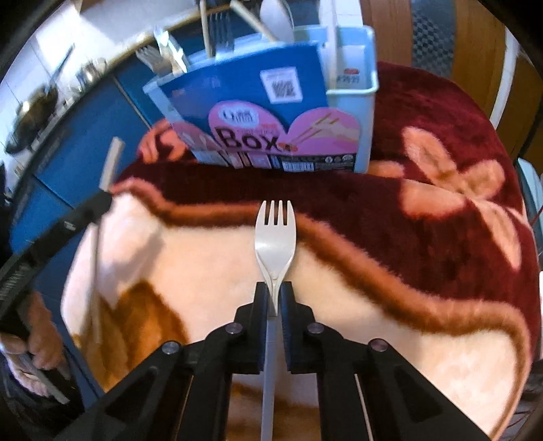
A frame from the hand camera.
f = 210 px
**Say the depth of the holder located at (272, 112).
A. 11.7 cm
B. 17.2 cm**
A

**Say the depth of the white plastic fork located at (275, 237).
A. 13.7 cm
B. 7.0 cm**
A

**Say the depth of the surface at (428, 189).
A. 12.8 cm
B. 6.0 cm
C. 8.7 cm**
A

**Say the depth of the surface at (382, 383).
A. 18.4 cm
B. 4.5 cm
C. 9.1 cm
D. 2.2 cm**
B

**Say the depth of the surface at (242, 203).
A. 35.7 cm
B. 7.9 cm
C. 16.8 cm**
C

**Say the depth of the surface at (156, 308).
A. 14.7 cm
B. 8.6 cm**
A

